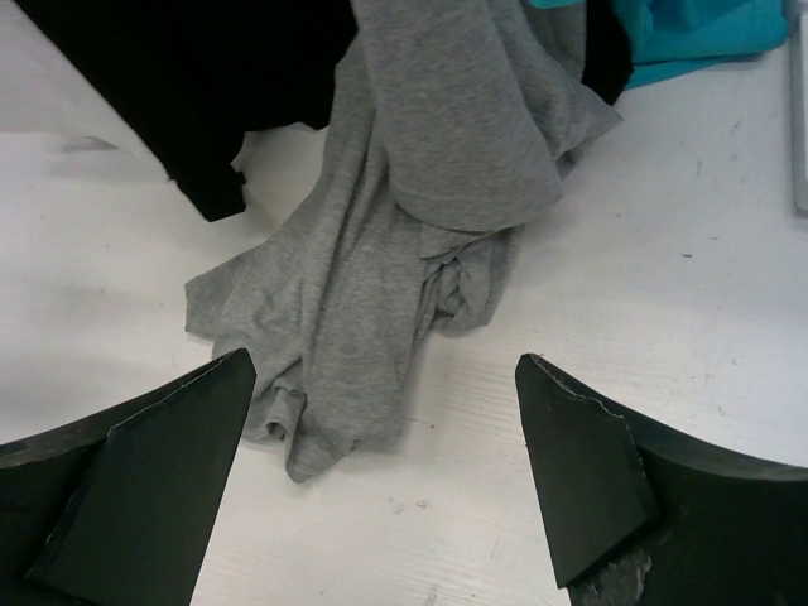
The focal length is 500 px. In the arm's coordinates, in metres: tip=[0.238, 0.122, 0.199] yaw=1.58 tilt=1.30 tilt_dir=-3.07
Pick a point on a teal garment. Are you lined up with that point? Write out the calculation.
Teal garment: pixel (679, 37)
Going straight down, the gripper lands at: (464, 447)
Gap right in the image ≈ 0.172 m
Gap up in the image ≈ 0.275 m
Image right, in the arm's axes = (cos(yaw), sin(yaw)) = (cos(1.58), sin(1.58)) = (-0.009, 1.000)
Image up, in the arm's axes = (-sin(yaw), cos(yaw)) = (-1.000, -0.009)
Move = gap right × image right + gap up × image up = 0.172 × (-0.009, 1.000) + 0.275 × (-1.000, -0.009) = (-0.277, 0.170) m
Target = tip + move = (0.238, 0.122) + (-0.277, 0.170) = (-0.039, 0.292) m
Distance to move = √((-0.277)² + 0.170²) = 0.325 m
Lined up (within 0.02 m)? 0.325 ≥ 0.02, so no
